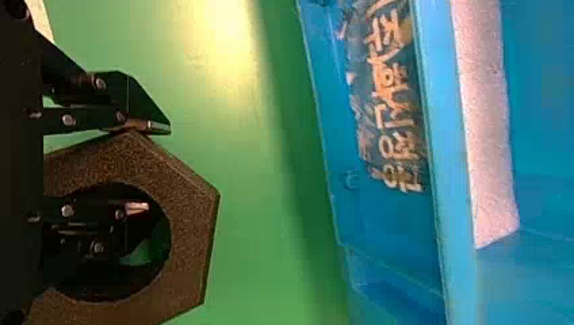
Prompt: Which is the closer of the two, the black hexagonal nut @ (196,203) or the point at (263,256)?
Response: The black hexagonal nut @ (196,203) is closest.

Prompt: Work out how far the point at (330,31) is from the camera's viewpoint. In inches, please. No need to be exact.
Response: Looks like 8in.

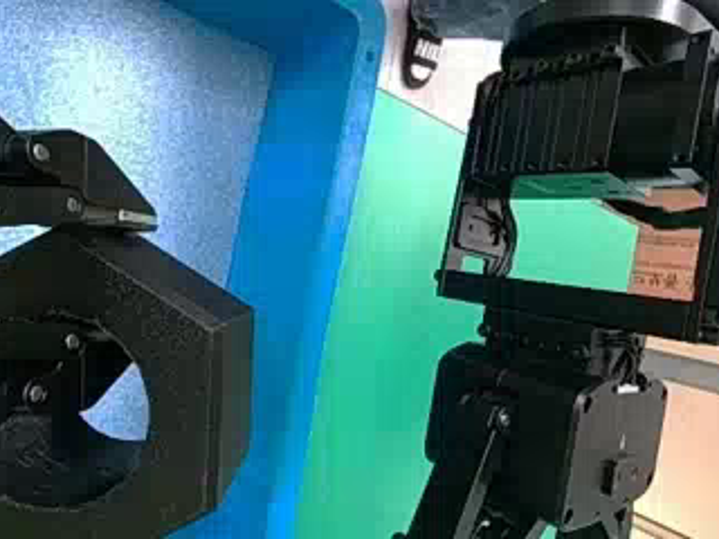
Prompt: Which is the closer of the two, the point at (538,61) or the bin @ (304,203)?
Response: The point at (538,61) is closest.

Prompt: Work out how far the point at (290,358) is from the camera's viewpoint. In inches, please. No need to be exact.
Response: Looks like 11in.

